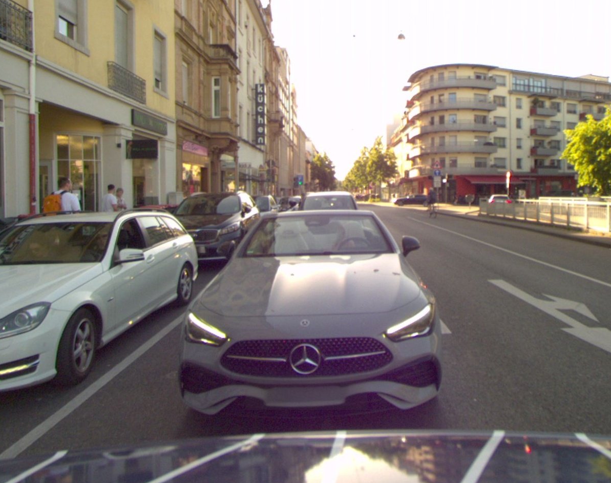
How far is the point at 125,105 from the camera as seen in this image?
14.7 m

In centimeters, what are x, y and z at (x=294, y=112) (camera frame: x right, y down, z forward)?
(-147, -1999, 7085)

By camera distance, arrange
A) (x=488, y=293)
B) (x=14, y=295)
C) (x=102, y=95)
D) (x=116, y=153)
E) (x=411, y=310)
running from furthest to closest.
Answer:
(x=116, y=153) → (x=102, y=95) → (x=488, y=293) → (x=14, y=295) → (x=411, y=310)

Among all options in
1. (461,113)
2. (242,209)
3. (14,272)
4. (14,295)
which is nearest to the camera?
(14,295)

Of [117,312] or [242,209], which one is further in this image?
[242,209]

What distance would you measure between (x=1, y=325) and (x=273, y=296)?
209 centimetres

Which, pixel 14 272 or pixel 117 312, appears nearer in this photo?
pixel 117 312

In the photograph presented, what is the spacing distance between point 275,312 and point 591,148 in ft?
114

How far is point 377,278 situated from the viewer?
4.00 m

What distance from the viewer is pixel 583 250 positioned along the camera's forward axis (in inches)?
511

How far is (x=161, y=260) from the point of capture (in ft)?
20.4

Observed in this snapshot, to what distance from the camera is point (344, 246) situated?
537cm

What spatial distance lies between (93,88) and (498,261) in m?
11.3

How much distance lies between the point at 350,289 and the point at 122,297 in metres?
2.62

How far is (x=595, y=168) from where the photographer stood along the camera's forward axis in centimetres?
3045

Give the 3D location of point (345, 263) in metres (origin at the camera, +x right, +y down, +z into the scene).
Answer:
(0.45, 0.23, 5.10)

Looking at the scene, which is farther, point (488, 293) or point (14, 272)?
point (488, 293)

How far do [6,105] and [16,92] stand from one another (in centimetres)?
33

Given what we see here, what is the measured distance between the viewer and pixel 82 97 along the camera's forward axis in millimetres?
12369

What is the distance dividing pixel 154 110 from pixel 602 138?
1116 inches

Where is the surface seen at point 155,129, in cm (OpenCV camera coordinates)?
(-535, -405, 1699)

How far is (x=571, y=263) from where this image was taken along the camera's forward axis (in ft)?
34.3

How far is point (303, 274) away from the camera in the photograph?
13.5ft
